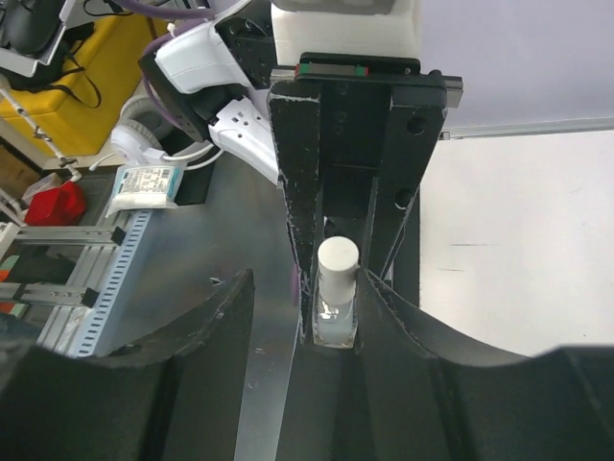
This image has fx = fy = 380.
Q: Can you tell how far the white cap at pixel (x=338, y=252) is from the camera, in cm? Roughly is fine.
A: I'd estimate 15 cm.
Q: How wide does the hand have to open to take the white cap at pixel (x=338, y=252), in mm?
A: 14 mm, roughly.
